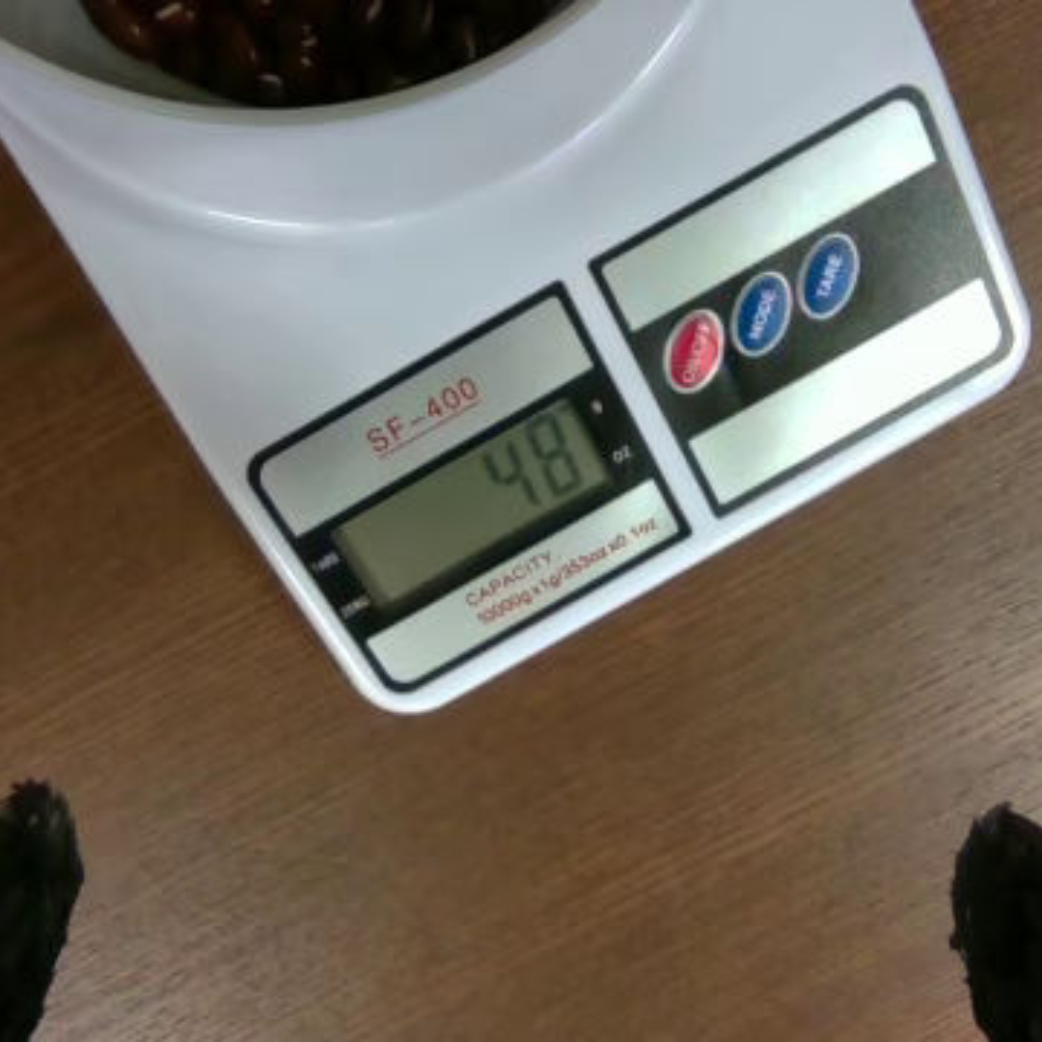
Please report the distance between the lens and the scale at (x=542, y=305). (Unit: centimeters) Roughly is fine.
About 17 centimeters
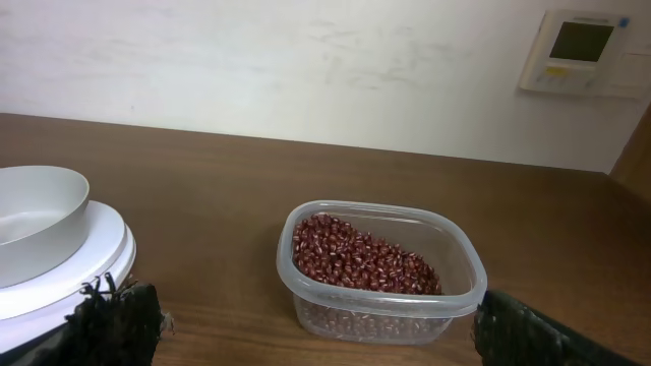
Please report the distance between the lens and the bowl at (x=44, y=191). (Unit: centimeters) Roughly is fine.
About 30 centimeters
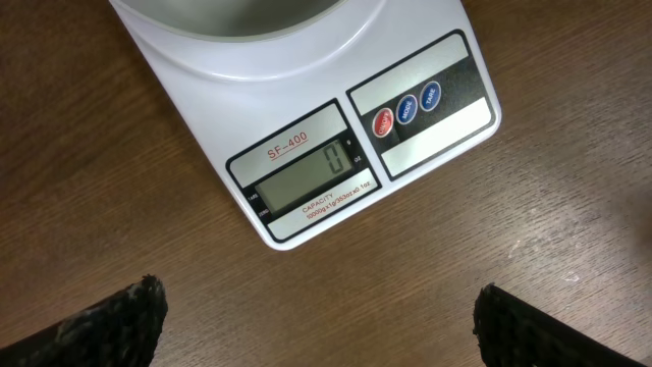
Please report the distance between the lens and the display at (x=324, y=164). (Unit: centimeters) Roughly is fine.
About 18 centimeters
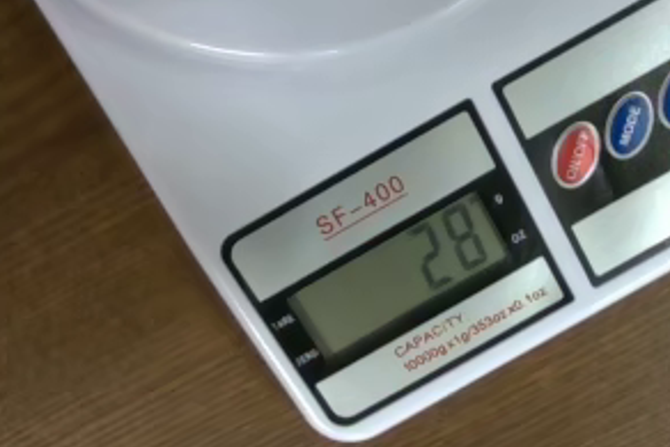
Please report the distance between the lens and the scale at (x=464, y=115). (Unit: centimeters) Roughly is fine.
About 17 centimeters
